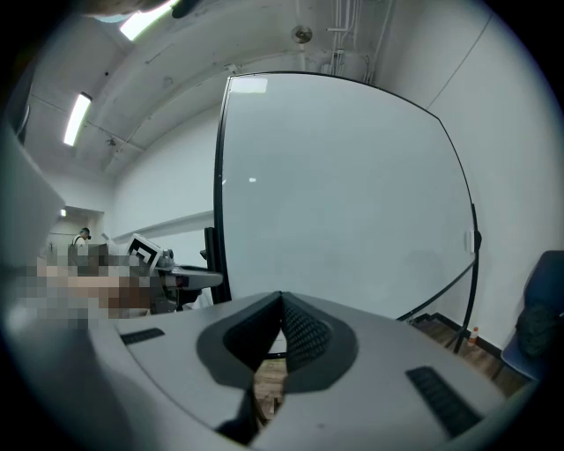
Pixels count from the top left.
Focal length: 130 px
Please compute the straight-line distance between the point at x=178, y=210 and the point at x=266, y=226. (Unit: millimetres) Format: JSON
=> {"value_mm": 1519}
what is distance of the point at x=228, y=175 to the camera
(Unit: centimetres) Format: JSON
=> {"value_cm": 28.5}
